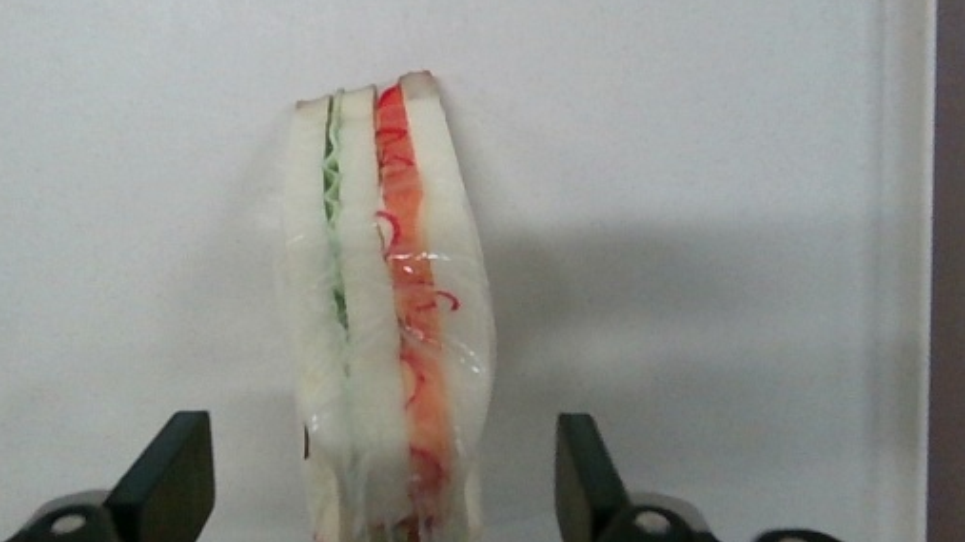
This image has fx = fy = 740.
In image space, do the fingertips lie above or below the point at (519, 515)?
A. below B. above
B
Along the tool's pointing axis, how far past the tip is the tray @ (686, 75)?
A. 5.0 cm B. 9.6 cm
B
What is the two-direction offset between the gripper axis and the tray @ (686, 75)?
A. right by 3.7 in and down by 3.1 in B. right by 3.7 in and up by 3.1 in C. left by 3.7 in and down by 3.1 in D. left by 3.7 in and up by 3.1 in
B
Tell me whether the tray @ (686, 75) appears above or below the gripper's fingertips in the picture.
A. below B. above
B
